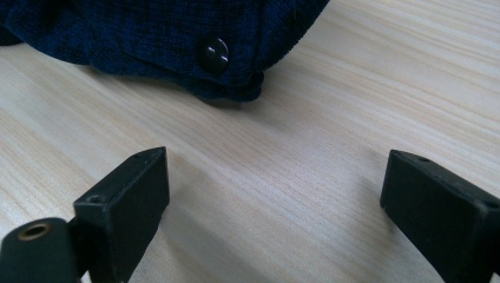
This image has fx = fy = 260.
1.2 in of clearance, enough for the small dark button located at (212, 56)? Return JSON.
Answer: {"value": true}
